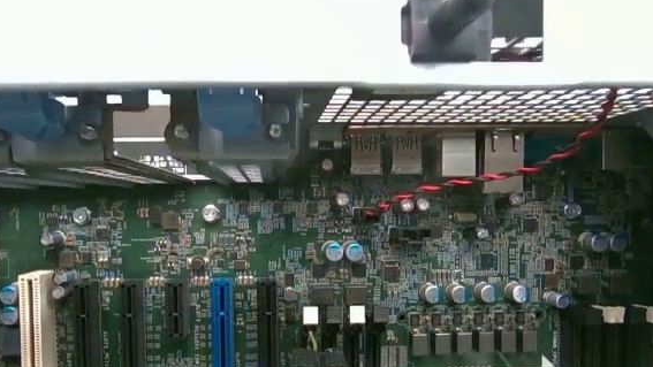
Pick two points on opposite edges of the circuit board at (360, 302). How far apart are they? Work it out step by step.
True size ≈ 27.5 cm
Edges: (56, 322), (629, 286)
Apparent size = √((629 - 56)² + (322 - 286)²) = 574 px
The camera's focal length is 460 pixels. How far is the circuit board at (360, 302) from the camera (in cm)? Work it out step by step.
Distance from the camera = focal length · true size / apparent size = 460 · 27.5 / 574 = 22.0 cm
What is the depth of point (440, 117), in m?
0.169
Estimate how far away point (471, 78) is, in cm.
6.3
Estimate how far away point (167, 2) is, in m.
0.059
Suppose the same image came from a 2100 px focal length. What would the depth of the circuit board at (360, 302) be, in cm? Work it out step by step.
Distance from the camera = focal length · true size / apparent size = 2100 · 27.5 / 574 = 100.6 cm
